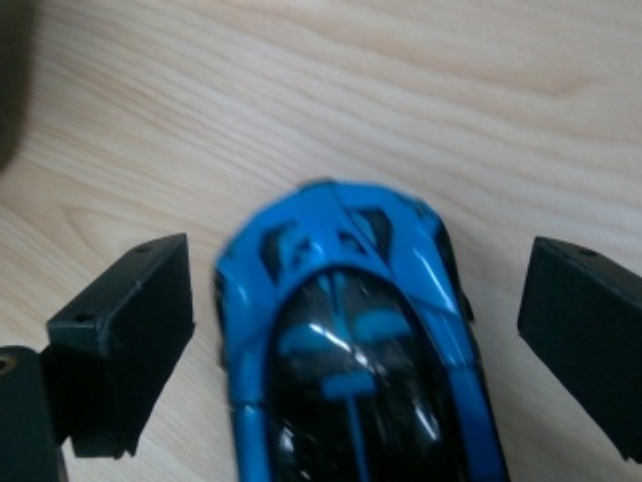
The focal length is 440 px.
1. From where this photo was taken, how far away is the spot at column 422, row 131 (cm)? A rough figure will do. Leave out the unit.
16
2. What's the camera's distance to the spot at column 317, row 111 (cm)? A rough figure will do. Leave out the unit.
16
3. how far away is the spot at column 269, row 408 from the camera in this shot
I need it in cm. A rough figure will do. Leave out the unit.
10
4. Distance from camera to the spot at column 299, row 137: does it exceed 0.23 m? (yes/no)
no
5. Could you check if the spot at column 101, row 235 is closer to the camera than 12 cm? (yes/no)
no
